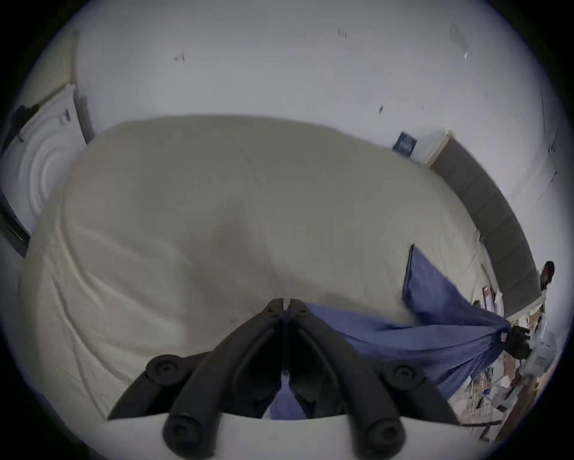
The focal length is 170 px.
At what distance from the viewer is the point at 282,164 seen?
41.9 centimetres

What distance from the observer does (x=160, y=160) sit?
34.3 cm

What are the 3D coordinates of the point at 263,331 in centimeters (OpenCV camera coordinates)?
(-1.2, 5.0, 7.4)

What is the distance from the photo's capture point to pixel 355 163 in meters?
0.525

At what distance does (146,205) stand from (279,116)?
675mm

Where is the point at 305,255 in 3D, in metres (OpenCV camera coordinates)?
(0.031, 0.041, 0.282)

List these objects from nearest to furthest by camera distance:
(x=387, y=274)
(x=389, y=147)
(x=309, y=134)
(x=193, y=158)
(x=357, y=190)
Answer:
(x=387, y=274)
(x=193, y=158)
(x=357, y=190)
(x=309, y=134)
(x=389, y=147)

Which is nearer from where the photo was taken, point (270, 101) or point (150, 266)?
point (150, 266)

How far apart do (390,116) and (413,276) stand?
0.870m

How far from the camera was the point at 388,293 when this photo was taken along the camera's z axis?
10.79 inches

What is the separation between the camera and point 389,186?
1.641 ft

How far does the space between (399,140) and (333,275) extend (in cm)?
103.1

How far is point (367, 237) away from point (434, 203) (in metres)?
0.528

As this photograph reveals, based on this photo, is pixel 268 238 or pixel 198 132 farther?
pixel 198 132

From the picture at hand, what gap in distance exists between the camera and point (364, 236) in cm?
34.0

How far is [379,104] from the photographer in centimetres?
62.8

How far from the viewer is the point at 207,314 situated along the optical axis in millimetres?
194

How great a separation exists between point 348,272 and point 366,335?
11.4 centimetres

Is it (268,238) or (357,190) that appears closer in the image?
(268,238)

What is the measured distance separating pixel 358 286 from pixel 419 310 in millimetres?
169

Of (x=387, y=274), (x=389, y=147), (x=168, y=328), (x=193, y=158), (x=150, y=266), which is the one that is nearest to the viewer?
(x=168, y=328)

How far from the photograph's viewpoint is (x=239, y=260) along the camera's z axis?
0.249 m

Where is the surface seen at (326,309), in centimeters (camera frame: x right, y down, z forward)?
(5.7, 11.5, 22.6)
